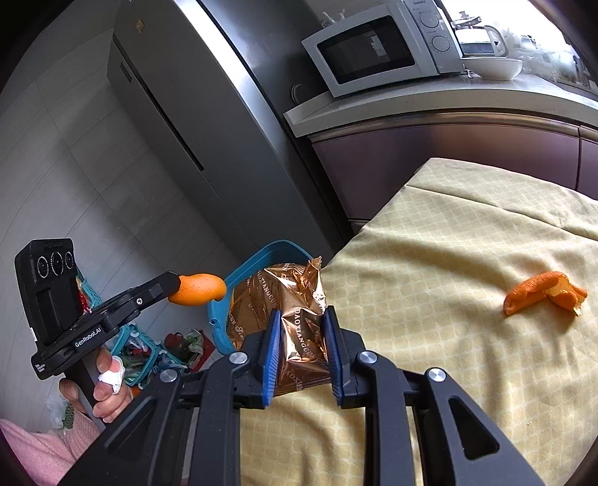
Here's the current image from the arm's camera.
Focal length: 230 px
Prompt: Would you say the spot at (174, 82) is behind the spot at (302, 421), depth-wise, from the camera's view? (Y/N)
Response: Y

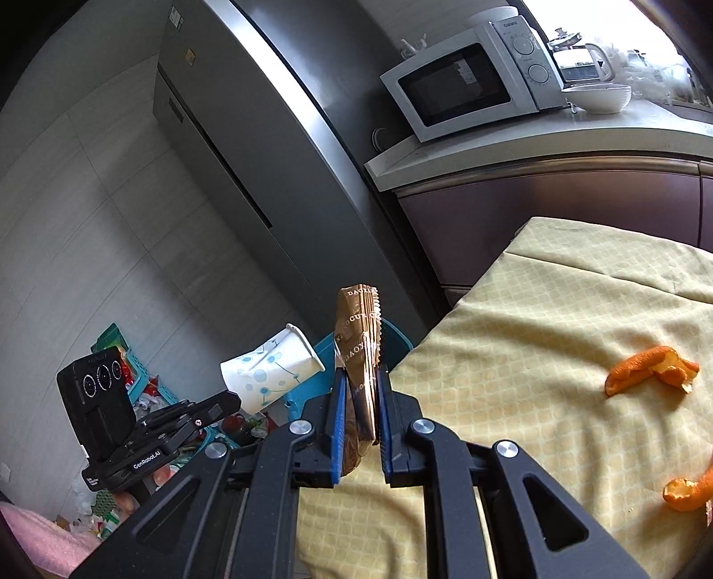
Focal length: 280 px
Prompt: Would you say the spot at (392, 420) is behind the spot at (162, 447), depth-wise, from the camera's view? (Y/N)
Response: N

